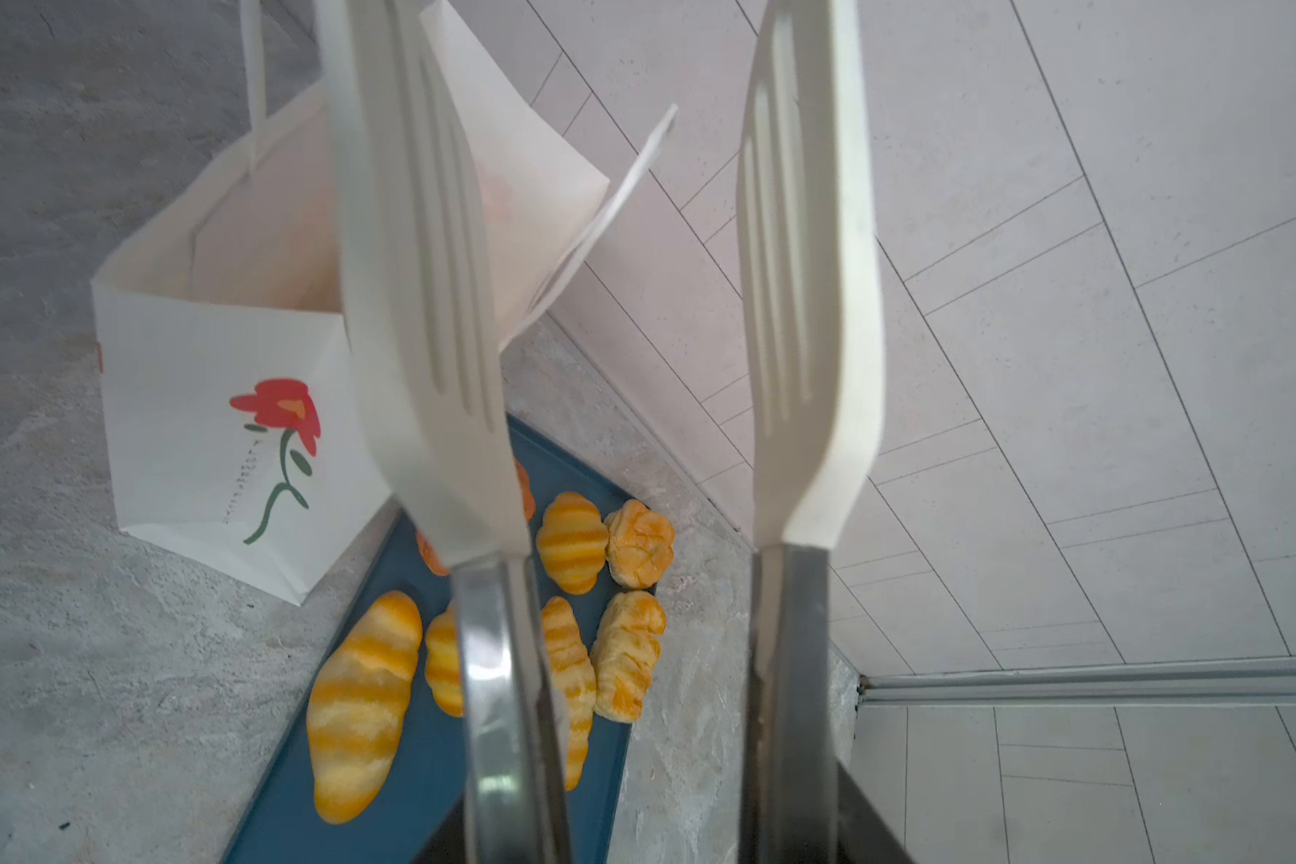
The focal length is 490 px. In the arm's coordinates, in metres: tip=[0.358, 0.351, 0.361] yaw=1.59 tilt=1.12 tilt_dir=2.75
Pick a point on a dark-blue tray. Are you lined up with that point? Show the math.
Dark-blue tray: pixel (430, 785)
Where the gripper would land if lowered vertically: (324, 754)
Offset right in the picture ~ 0.080 m
Offset up in the picture ~ -0.019 m
Picture right, in the arm's axes = (cos(yaw), sin(yaw)) = (cos(1.59), sin(1.59)) = (-0.019, 1.000)
Picture up, in the arm's axes = (-sin(yaw), cos(yaw)) = (-1.000, -0.019)
Move = offset right * picture right + offset up * picture up = 0.080 * (-0.019, 1.000) + (-0.019) * (-1.000, -0.019) = (0.017, 0.080) m
Target = tip + move = (0.358, 0.351) + (0.017, 0.080) = (0.375, 0.431) m
Distance to move = sqrt(0.017**2 + 0.080**2) = 0.082 m
Lined up (within 0.02 m)? 0.082 >= 0.02, so no
